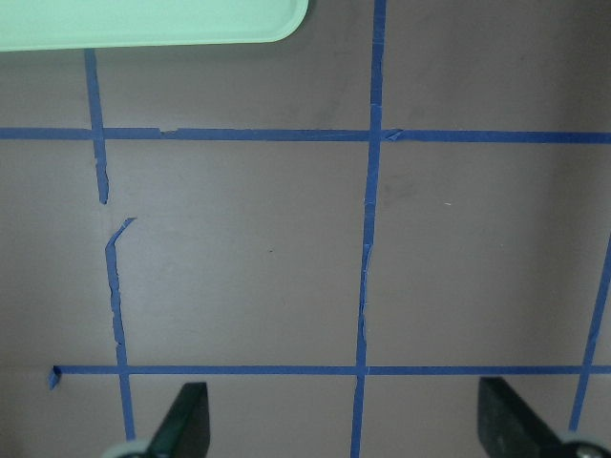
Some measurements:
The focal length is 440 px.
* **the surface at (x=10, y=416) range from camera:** 46.8 cm.
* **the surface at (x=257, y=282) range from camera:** 43.1 cm.
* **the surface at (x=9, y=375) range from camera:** 45.4 cm.
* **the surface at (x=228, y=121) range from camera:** 38.8 cm.
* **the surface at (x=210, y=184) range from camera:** 40.3 cm.
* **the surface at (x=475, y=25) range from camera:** 37.0 cm.
